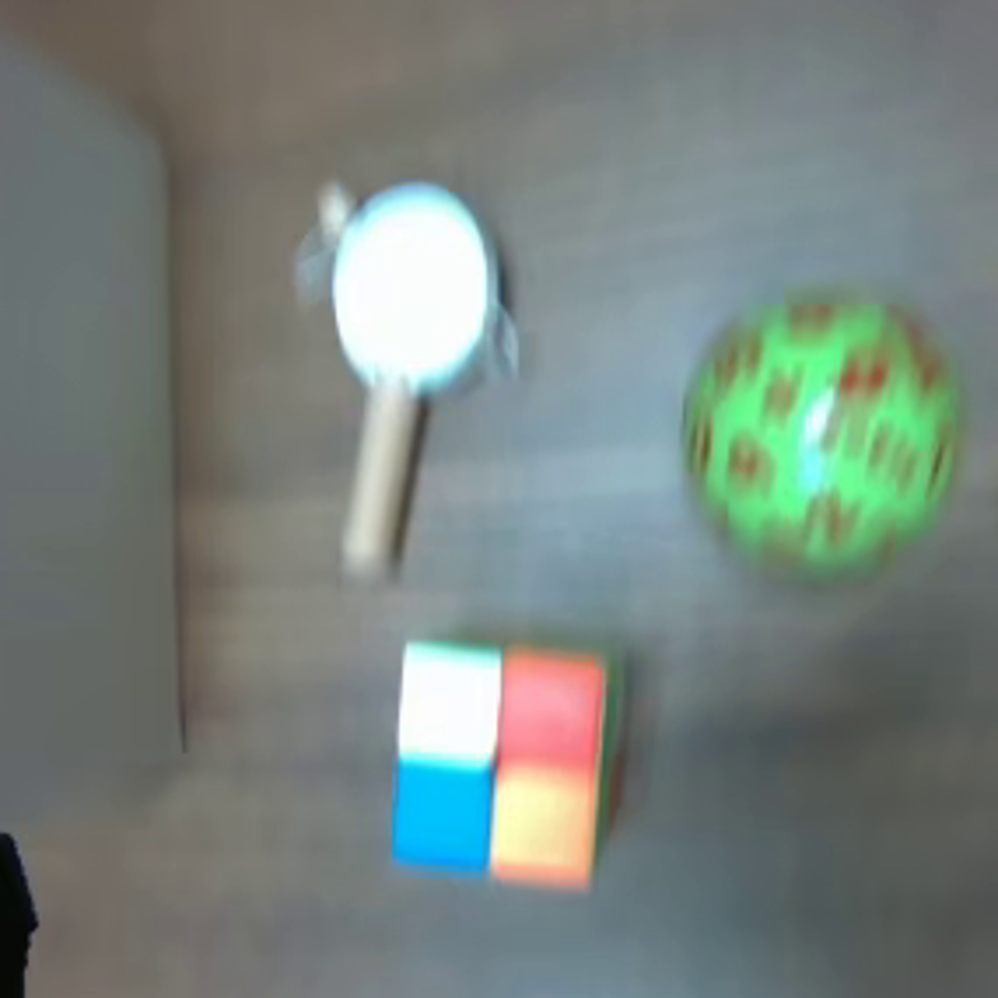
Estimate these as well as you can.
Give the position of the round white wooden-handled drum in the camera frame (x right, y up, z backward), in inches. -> (-1.5, 2.3, -12.4)
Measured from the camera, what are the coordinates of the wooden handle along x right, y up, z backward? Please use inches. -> (-1.7, 0.8, -12.4)
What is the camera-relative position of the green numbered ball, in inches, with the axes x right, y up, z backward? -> (2.3, 0.7, -9.6)
